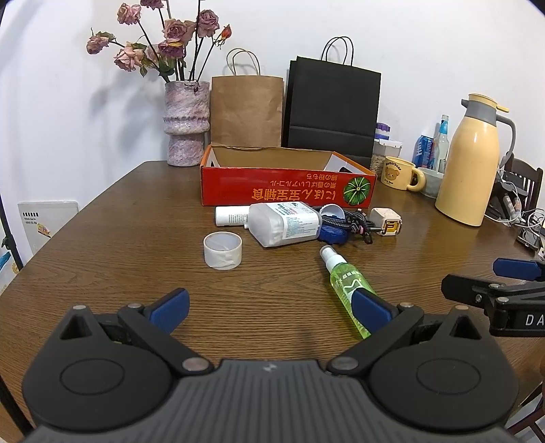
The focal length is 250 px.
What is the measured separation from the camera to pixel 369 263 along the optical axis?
31.5 centimetres

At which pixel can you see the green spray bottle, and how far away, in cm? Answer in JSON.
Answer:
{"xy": [344, 283], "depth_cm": 23.6}

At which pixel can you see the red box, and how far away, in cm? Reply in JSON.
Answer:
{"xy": [288, 187], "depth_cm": 44.0}

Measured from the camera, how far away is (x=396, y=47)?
0.628m

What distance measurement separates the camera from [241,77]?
2.045ft

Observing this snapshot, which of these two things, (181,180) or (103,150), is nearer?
(181,180)

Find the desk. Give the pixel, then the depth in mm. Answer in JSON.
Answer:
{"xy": [102, 239], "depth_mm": 310}

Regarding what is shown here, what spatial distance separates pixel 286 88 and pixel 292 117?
138 mm

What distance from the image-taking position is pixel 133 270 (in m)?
0.260

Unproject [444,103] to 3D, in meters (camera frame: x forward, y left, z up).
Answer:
(0.724, -0.668, 0.477)

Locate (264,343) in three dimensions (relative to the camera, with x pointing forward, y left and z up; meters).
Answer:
(0.195, 0.006, -0.096)

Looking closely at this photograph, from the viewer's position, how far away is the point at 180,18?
544 mm

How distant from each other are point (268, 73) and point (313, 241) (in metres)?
0.579

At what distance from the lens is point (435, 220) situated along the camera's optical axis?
474 millimetres

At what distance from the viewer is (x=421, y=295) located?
0.840 feet

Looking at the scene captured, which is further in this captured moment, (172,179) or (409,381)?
(172,179)

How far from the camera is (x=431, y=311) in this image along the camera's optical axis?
0.757 ft

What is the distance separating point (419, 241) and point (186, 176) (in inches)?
20.83

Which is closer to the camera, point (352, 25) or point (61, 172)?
point (352, 25)

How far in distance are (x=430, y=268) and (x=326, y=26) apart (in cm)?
74.6
